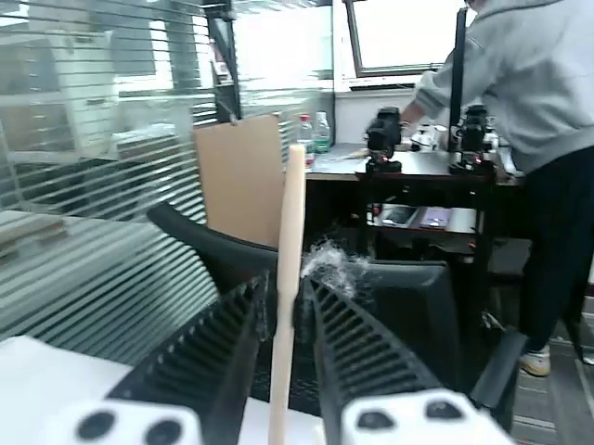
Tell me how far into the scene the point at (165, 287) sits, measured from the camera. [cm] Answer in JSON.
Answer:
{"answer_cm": 103.4}
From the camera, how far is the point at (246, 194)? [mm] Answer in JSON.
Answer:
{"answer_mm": 1053}
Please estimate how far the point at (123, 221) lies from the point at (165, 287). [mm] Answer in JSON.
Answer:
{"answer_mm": 205}
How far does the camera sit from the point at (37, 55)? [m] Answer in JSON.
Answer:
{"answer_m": 0.748}
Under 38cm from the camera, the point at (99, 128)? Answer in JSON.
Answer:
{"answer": false}
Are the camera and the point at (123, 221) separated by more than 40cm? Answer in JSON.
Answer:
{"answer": true}
